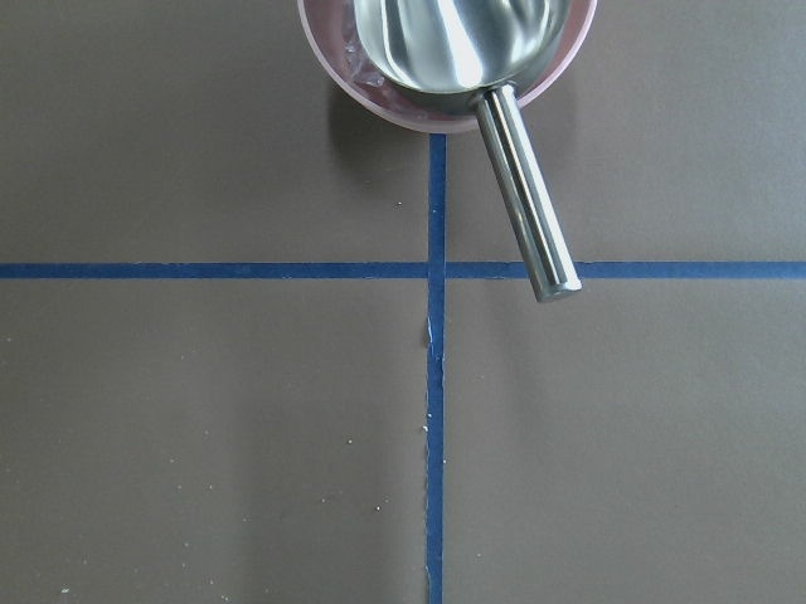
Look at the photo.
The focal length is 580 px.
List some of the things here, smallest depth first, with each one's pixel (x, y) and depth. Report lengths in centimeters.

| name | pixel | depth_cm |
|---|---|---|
| metal scoop | [459, 57] | 27.1 |
| pink bowl | [328, 24] | 30.8 |

